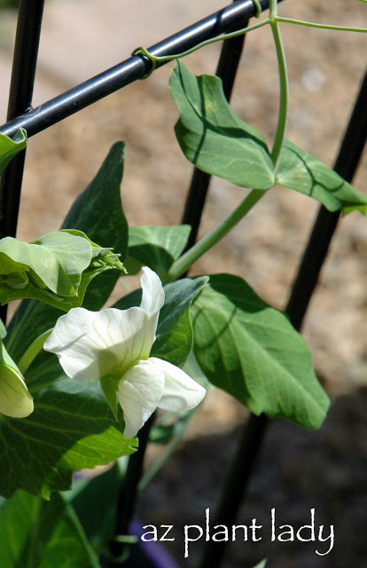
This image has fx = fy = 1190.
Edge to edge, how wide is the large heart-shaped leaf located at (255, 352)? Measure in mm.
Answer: 29 mm
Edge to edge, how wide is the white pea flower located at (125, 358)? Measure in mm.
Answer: 38 mm
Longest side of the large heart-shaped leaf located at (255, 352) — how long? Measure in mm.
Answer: 55 mm
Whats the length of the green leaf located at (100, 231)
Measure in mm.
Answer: 72 mm
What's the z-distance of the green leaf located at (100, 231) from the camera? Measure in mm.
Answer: 357 mm
